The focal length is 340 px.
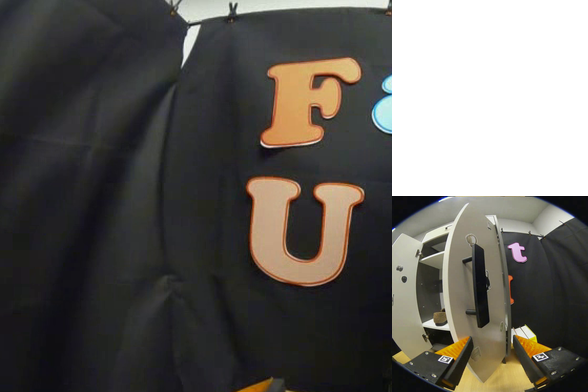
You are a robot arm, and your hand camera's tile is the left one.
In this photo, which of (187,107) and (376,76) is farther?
(187,107)

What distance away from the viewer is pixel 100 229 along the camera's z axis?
93.7 cm

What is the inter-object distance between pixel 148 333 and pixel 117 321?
0.111m

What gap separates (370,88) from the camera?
831mm

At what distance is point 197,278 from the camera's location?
1064mm

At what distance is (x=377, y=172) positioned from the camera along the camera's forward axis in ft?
2.605

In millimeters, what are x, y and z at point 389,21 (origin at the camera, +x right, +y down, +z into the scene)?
(535, -683, 845)

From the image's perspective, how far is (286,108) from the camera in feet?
3.198

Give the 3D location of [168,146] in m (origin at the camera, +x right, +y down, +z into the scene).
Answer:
(-0.103, -0.187, 1.158)

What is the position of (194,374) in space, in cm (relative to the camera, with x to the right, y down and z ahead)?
(-7.2, 66.8, 102.6)

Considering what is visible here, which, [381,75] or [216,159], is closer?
[381,75]

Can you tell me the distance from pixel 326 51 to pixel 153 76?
1.880 feet

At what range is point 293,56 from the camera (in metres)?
0.995

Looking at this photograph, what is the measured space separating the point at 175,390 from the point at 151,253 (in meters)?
0.531

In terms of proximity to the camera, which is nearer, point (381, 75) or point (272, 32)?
point (381, 75)

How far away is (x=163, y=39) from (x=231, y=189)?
2.264ft

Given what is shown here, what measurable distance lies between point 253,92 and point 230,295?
0.745 metres

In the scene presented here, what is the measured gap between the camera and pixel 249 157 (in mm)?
1035

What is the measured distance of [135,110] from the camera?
3.395 ft

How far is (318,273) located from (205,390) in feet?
2.120

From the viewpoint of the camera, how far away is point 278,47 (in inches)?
40.72
